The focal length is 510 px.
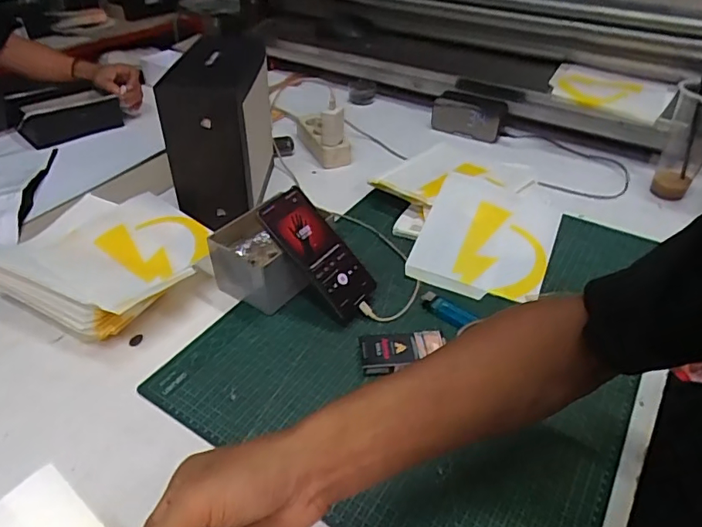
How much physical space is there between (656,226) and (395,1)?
3.160 ft

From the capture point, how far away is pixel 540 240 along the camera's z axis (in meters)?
0.714

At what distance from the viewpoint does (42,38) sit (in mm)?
2087

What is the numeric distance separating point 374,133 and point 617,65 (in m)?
0.505

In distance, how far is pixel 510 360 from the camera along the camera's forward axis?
36.7 cm

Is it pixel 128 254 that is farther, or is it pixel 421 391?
pixel 128 254

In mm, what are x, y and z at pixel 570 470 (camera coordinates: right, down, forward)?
(203, 193, 472)

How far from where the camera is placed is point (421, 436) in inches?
13.32

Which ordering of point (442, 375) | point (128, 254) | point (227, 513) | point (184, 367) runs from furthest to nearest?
point (128, 254) > point (184, 367) > point (442, 375) > point (227, 513)

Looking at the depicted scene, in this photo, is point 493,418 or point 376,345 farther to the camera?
point 376,345

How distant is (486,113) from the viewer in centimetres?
102.3

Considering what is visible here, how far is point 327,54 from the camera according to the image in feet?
4.215

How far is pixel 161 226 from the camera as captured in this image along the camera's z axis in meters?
0.679

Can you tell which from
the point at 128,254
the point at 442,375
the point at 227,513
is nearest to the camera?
the point at 227,513

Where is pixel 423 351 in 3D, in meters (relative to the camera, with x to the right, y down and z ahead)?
(0.081, 0.098, 0.565)

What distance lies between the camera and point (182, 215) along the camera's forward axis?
2.247 ft

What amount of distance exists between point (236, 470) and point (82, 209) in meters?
0.533

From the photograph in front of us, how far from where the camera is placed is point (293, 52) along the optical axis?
136.6 cm

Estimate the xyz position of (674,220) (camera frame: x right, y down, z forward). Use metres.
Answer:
(0.518, -0.068, 0.818)

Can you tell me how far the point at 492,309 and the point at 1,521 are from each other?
0.526 meters

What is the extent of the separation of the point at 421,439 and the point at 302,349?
0.271 meters

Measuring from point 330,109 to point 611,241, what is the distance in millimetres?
495

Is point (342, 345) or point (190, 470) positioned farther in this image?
point (342, 345)
